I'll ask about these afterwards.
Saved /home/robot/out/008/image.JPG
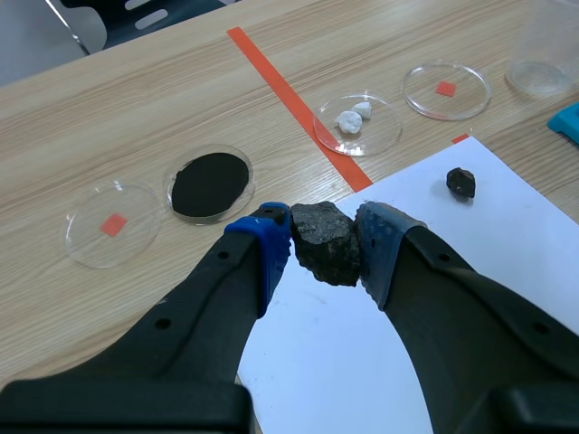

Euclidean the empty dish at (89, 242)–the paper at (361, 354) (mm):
261
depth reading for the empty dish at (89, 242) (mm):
330
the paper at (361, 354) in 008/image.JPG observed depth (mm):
256
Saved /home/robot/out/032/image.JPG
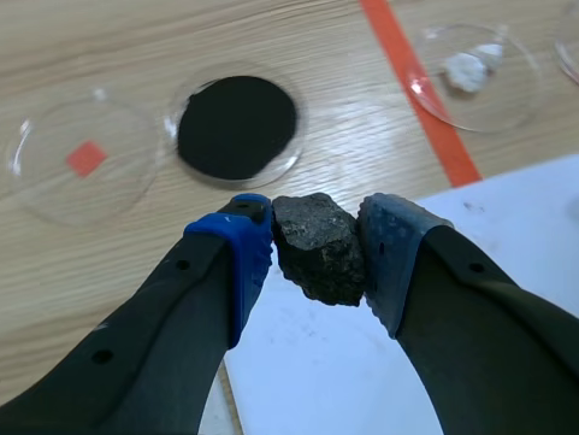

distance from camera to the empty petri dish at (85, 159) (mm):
297
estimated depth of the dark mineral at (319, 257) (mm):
137
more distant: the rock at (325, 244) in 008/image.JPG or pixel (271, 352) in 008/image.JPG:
pixel (271, 352) in 008/image.JPG
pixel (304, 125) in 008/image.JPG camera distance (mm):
389
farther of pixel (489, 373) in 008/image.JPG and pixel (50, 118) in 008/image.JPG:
pixel (50, 118) in 008/image.JPG
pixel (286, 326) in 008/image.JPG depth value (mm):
271
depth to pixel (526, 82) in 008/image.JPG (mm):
386
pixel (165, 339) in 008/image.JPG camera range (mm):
72
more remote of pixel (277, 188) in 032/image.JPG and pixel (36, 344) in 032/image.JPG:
pixel (277, 188) in 032/image.JPG
